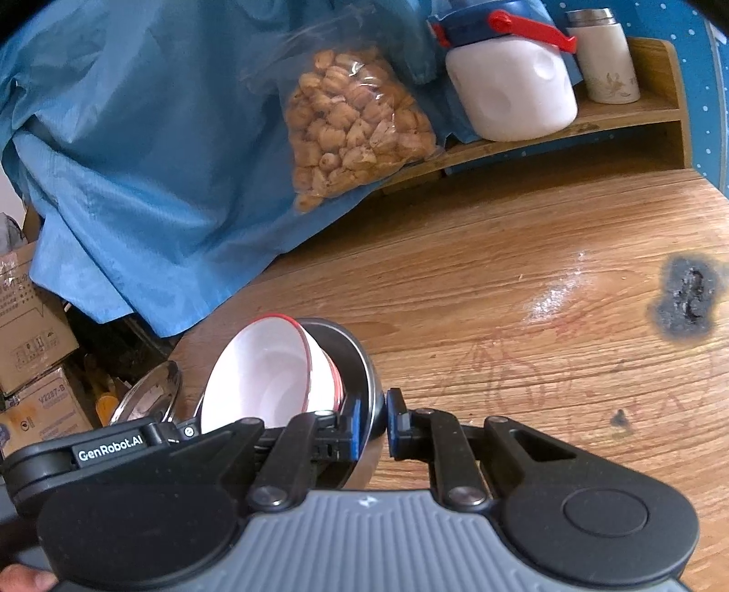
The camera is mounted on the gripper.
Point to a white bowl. <260, 374>
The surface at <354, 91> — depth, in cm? Approx. 26.6 cm
